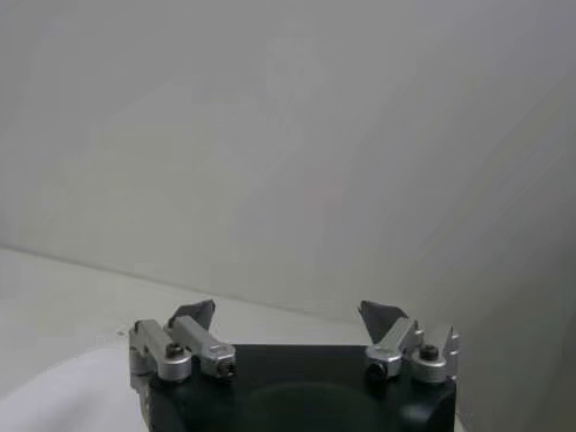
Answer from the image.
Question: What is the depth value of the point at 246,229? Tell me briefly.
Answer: In camera coordinates, the point at 246,229 has a depth of 538 mm.

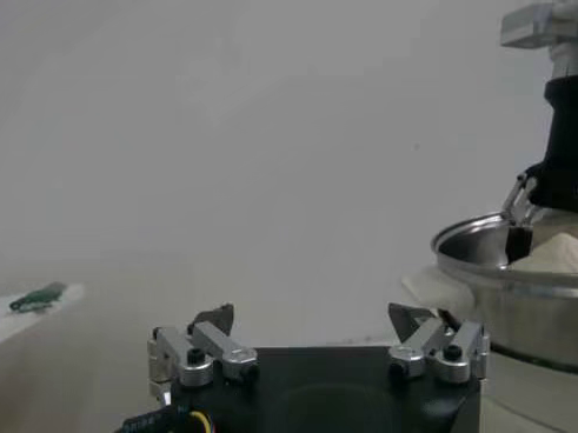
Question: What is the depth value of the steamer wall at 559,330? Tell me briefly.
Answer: In camera coordinates, the steamer wall at 559,330 has a depth of 270 mm.

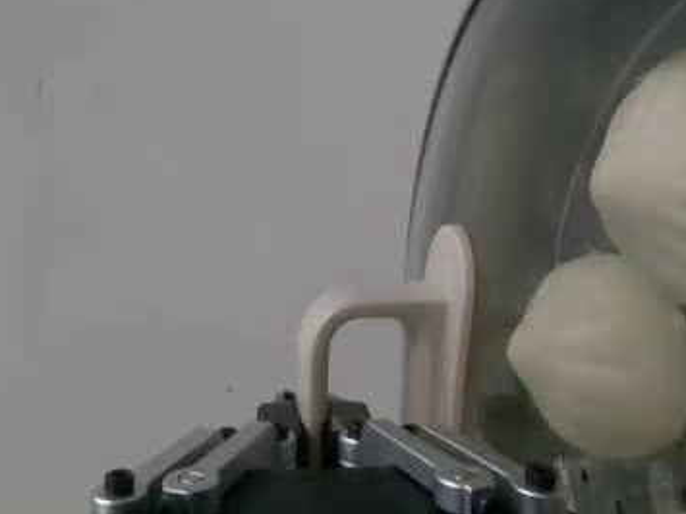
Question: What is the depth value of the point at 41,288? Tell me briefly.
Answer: In camera coordinates, the point at 41,288 has a depth of 454 mm.

